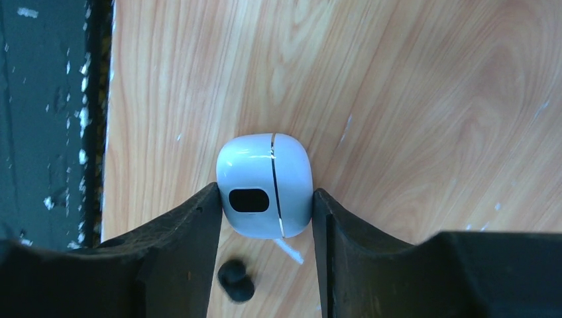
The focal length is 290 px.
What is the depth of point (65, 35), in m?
0.13
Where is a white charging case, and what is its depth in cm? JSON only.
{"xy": [264, 173], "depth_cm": 12.3}
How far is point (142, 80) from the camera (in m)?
0.14
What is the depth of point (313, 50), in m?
0.13
